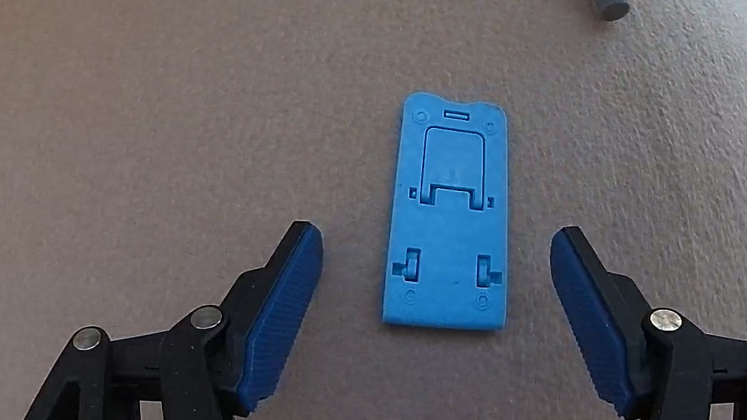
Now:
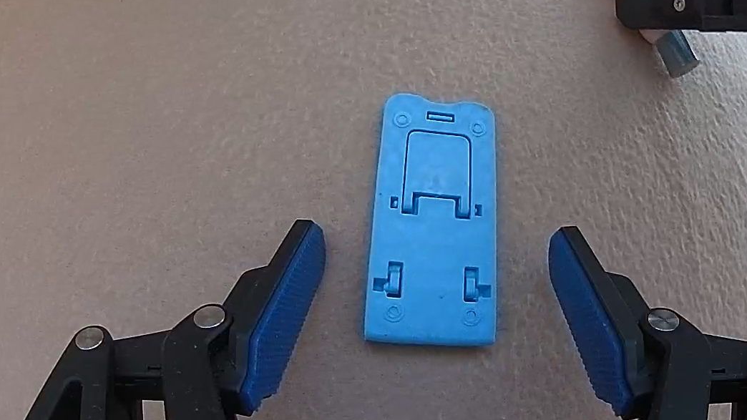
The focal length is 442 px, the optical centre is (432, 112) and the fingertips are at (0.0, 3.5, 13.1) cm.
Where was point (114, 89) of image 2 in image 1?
[137, 82]
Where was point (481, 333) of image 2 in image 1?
[492, 317]
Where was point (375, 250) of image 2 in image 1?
[394, 237]
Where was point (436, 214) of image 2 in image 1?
[451, 205]
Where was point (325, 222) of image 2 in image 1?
[345, 212]
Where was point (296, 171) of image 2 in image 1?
[319, 162]
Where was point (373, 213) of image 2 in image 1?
[393, 203]
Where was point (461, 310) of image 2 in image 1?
[473, 295]
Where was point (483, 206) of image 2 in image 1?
[495, 199]
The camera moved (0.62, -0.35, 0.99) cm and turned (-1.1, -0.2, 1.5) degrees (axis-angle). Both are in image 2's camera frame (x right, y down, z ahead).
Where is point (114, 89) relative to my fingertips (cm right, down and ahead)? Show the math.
Same point in image 1: (137, 82)
Lens distortion: too large to triangulate
Estimated depth: about 14.0 cm
Right of the camera: about -12.5 cm
Down from the camera: about -0.9 cm
Offset = (right, down, depth) - fingertips = (-12.5, -0.9, 14.0) - (0.0, 3.5, 13.1) = (-12.5, -4.4, 0.9) cm
Between the fingers? no
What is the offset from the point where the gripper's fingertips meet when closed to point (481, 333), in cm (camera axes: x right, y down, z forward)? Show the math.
Same point in image 1: (492, 317)
Lens distortion: significant, but it mostly cancels in the depth
Without the rotation = (492, 317) rotated by (1.1, 0.2, -1.5) degrees = (498, 305)
Disparity in y = 305 - 333 = -28 px
Pixels from centre = 305 - 112 = 193 px
Depth = (focal length * move down - pixels from centre * move ahead) / disparity = (442 * (-0.35) - 193 * 0.99) / (-28) = (-154.7 - 191.07) / (-28) = -345.77 / (-28) = 12.3 cm
Right of the camera: about 1.5 cm
Down from the camera: about 6.7 cm
Offset = (right, down, depth) - fingertips = (1.5, 6.7, 12.3) - (0.0, 3.5, 13.1) = (1.5, 3.2, -0.8) cm
Between the fingers? no
